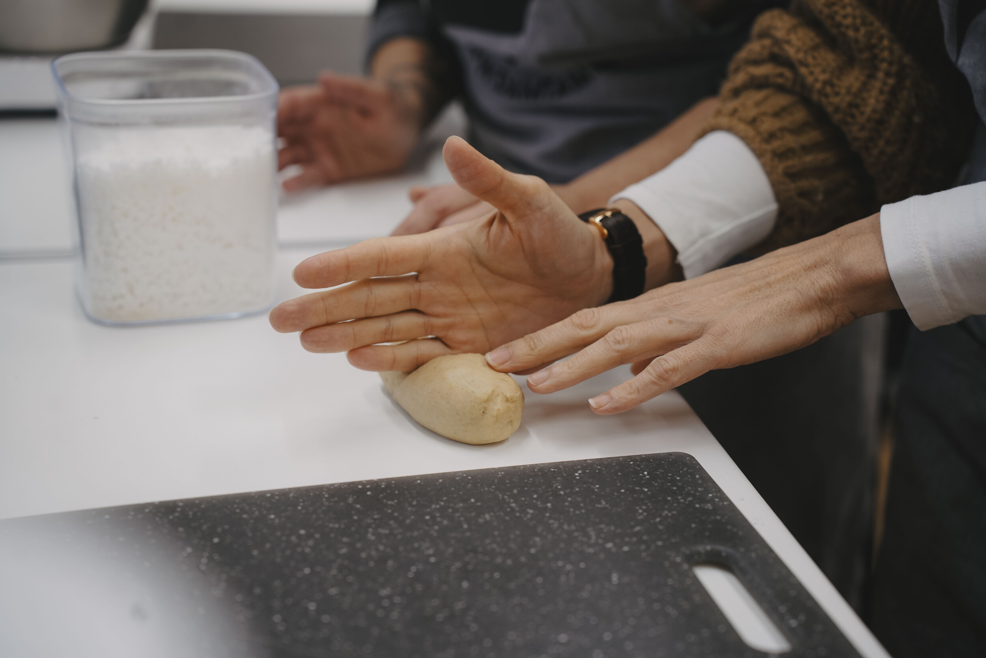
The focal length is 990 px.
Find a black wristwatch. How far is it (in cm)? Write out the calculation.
Pixel: (621, 251)
Endpoints: (606, 208), (636, 295)
Apparent size = √((636 - 606)² + (295 - 208)²) = 92 px
True size ≈ 5.5 cm
Depth = focal length × true size / apparent size = 990 × 5.5 / 92 = 59.2 cm
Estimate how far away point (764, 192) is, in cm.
62.4
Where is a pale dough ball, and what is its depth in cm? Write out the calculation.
Pixel: (460, 398)
Endpoints: (381, 378), (521, 412)
Apparent size = √((521 - 381)² + (412 - 378)²) = 144 px
True size ≈ 7.5 cm
Depth = focal length × true size / apparent size = 990 × 7.5 / 144 = 51.6 cm
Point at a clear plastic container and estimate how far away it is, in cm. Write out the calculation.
Pixel: (172, 182)
Endpoints: (156, 50), (185, 319)
Apparent size = √((185 - 156)² + (319 - 50)²) = 271 px
True size ≈ 15.9 cm
Depth = focal length × true size / apparent size = 990 × 15.9 / 271 = 58.1 cm
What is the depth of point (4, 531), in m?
0.437
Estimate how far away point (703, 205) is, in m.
0.617
